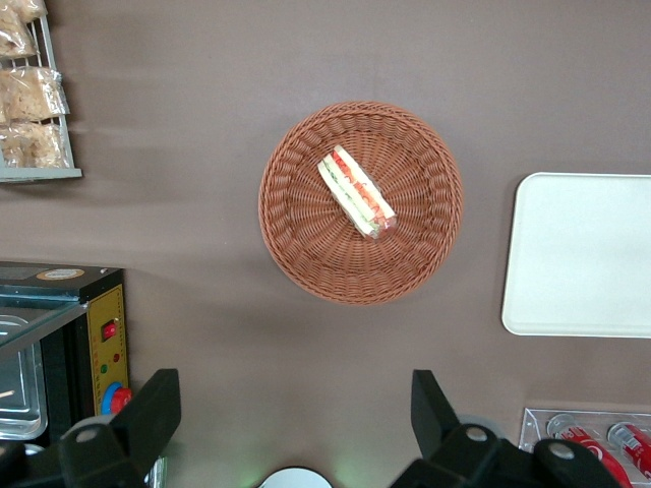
Operator: How big is the gap between the gripper tips and the sandwich @ (355, 190)? Answer in cm. Roughly is fine. Return JSON.
Robot: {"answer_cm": 39}
